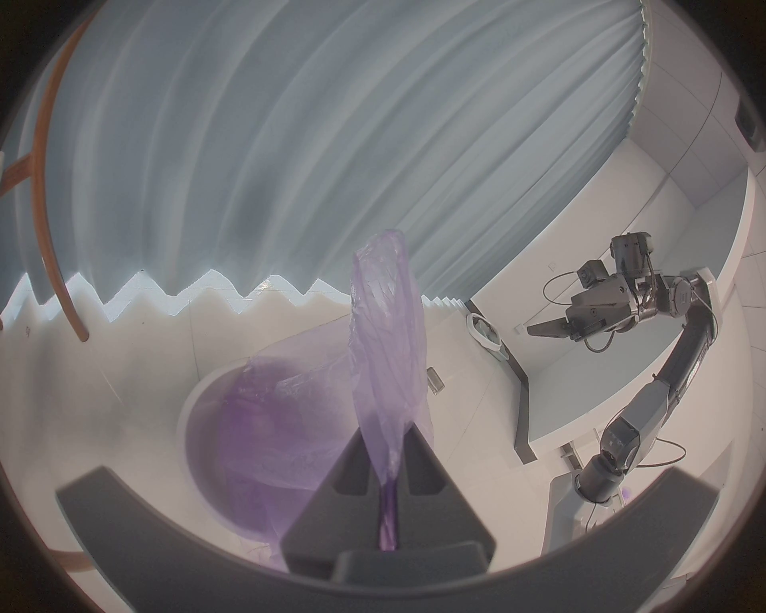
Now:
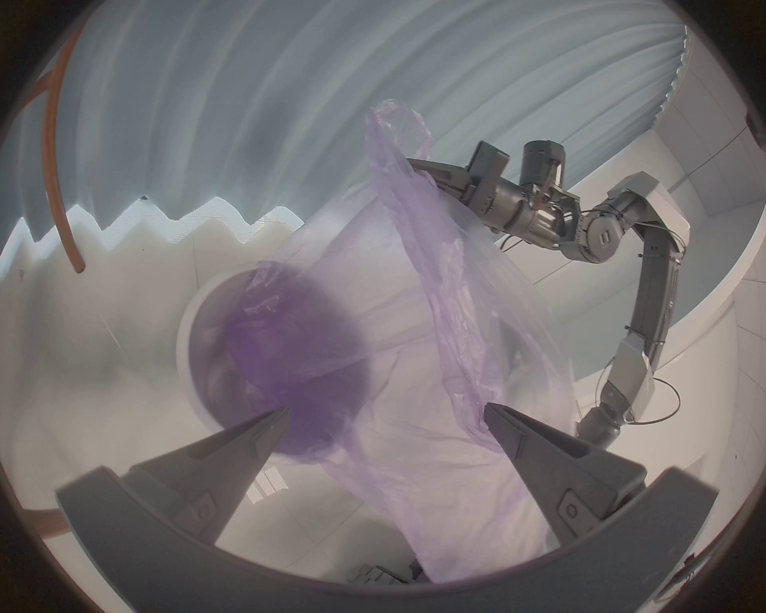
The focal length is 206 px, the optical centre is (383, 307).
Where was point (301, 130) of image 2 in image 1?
[284, 210]
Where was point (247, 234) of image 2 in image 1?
[242, 305]
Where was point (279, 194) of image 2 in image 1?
[272, 264]
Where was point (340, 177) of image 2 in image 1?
[327, 246]
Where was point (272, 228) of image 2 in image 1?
[267, 297]
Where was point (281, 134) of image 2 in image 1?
[265, 213]
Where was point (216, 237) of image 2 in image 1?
[213, 309]
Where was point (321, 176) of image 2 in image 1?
[310, 245]
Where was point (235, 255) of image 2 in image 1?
[231, 326]
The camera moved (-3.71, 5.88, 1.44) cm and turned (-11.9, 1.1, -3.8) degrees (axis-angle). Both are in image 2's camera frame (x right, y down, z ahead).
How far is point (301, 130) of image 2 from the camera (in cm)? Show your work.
Match in image 1: (284, 210)
Lens distortion: too large to triangulate
Depth: about 31.7 cm
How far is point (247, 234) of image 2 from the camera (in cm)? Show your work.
Match in image 1: (242, 305)
Lens distortion: too large to triangulate
Depth: about 49.8 cm
